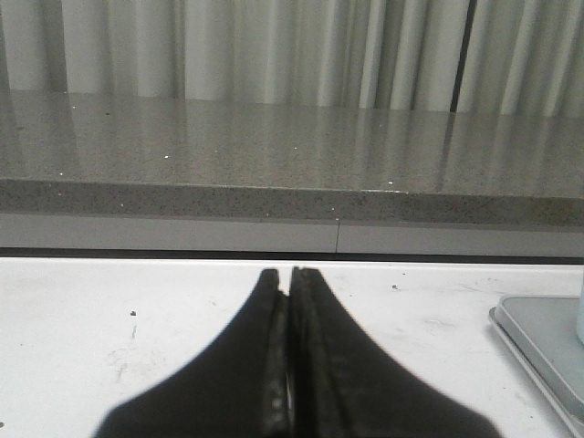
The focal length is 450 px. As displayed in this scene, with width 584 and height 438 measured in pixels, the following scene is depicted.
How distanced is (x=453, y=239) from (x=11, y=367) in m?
0.485

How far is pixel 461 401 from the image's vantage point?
0.357 m

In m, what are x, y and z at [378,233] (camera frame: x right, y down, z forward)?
(0.107, 0.043, 0.559)

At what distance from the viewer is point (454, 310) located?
1.556ft

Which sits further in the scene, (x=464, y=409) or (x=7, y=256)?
(x=7, y=256)

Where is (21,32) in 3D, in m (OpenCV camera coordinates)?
(-0.613, -0.376, 1.018)

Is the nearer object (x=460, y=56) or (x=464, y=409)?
(x=464, y=409)

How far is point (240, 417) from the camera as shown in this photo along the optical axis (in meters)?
0.056

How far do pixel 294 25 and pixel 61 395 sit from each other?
96.8 centimetres

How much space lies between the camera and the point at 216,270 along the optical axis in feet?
1.720

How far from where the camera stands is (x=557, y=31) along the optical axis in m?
1.137

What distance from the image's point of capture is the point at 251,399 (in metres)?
0.061

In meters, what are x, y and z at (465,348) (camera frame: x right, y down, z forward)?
(0.160, 0.138, 0.417)

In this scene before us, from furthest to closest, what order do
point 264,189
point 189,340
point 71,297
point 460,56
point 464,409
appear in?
point 460,56 → point 264,189 → point 71,297 → point 189,340 → point 464,409

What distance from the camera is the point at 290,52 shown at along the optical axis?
111.7 cm

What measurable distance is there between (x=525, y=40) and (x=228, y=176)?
0.932 meters

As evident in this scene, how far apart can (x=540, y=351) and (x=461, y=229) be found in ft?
0.720

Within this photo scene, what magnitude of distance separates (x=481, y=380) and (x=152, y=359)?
0.277 m

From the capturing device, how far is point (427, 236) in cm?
56.4

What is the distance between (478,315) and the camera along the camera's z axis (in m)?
0.470

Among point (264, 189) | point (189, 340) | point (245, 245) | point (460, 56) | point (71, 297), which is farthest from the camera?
point (460, 56)

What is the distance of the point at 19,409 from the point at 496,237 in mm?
528

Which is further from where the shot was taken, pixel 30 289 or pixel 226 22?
pixel 226 22
